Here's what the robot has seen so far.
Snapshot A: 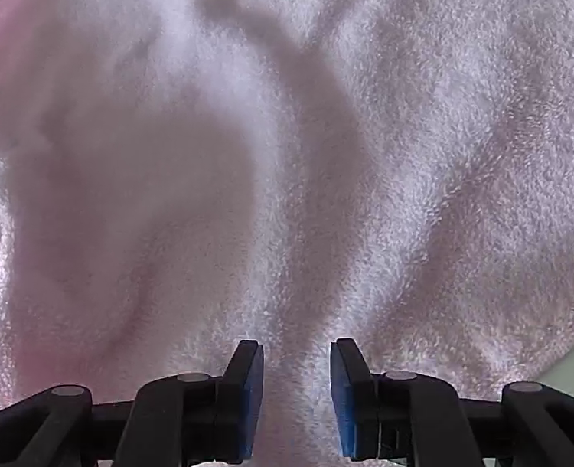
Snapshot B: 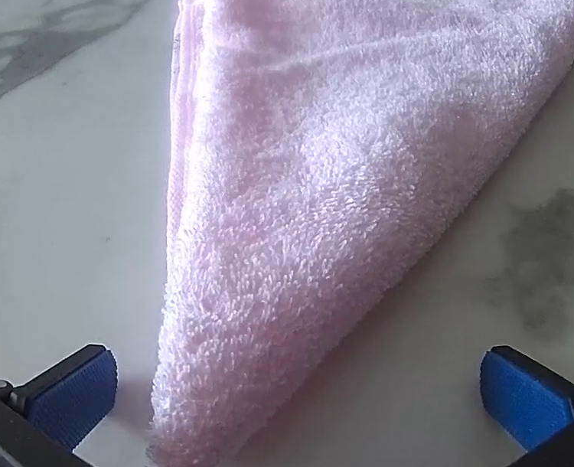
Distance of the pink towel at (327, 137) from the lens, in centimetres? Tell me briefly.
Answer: It's roughly 18.1 cm from the lens.
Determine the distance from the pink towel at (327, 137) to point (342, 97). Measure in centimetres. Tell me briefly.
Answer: approx 2.8 cm
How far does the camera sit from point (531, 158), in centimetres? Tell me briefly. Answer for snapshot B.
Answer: Depth: 21.5 cm.
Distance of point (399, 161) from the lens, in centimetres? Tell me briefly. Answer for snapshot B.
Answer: Somewhere near 16.5 cm.
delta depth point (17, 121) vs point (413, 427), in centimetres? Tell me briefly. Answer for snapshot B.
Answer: 10.0 cm behind.
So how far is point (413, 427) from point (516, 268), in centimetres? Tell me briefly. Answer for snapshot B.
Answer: Just about 6.7 cm.
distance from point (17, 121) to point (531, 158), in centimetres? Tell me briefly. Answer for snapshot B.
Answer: It comes to 22.5 cm.
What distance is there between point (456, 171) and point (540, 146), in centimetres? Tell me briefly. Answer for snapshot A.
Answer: roughly 3.9 cm
